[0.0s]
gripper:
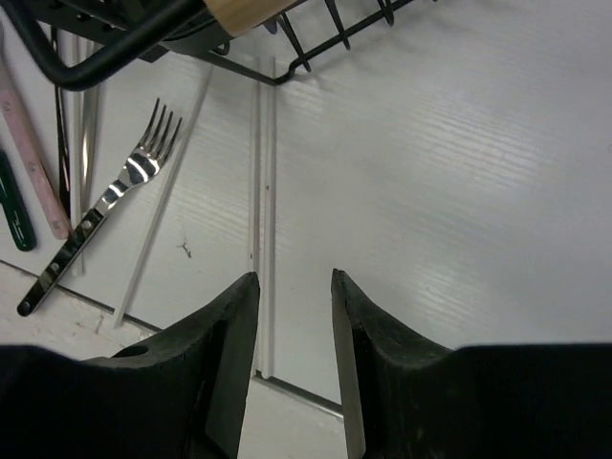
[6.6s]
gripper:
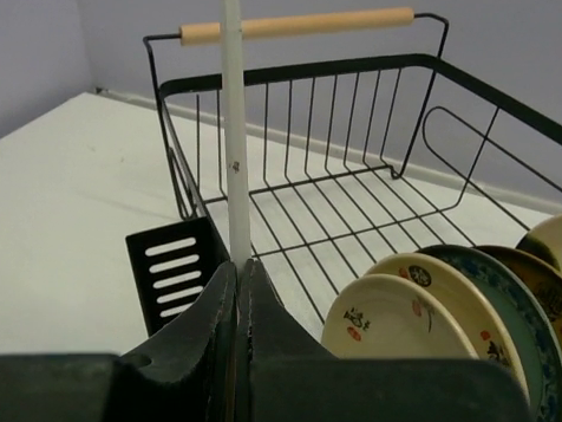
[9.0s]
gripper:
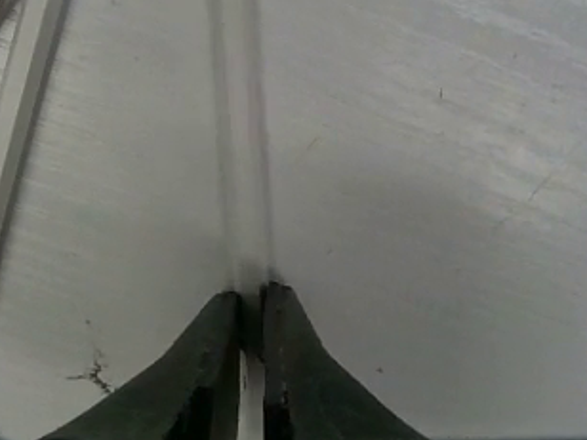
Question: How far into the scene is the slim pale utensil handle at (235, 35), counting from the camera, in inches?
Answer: 5.0

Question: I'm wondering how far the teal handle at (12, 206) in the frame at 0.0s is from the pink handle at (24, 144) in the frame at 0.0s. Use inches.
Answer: 2.0

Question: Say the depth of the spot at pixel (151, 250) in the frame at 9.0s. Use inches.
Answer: 5.6

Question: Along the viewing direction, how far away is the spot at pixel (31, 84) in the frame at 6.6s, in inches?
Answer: 26.1

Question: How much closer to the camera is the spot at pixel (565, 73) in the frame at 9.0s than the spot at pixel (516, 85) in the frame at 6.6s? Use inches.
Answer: 15.3

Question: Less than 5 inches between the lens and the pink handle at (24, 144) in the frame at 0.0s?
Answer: nope

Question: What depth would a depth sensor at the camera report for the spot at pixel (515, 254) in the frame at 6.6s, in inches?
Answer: 11.7

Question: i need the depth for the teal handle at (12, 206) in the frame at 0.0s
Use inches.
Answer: 11.4

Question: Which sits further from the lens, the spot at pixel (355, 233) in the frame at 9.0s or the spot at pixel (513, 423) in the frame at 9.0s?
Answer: spot at pixel (513, 423) in the frame at 9.0s

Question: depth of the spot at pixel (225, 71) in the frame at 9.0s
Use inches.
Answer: 5.1

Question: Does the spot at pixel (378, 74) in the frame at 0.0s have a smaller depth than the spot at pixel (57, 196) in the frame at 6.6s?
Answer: yep

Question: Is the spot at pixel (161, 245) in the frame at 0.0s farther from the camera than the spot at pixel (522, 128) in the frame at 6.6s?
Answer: nope

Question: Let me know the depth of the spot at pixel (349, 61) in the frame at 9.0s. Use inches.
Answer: 5.1

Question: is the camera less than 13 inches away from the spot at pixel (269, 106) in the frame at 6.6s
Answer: nope

